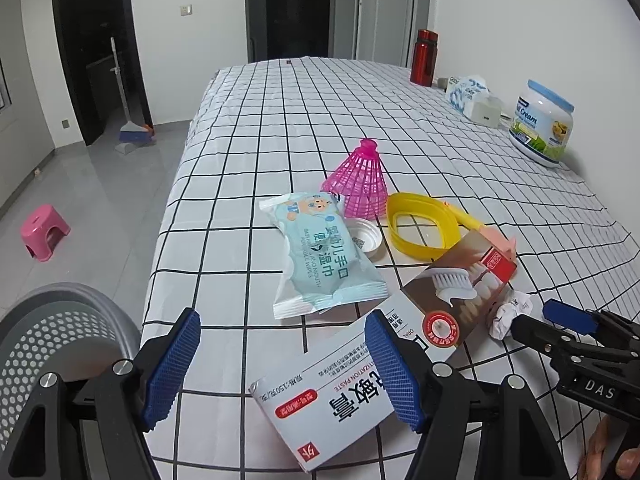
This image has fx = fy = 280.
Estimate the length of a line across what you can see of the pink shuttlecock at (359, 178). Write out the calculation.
Physical size ≈ 5.6 cm
Endpoints: (341, 162), (386, 202)
Size in the image = √((386 - 341)² + (202 - 162)²) = 60 px
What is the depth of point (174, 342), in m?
0.09
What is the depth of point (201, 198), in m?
0.28
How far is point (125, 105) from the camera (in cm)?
175.1
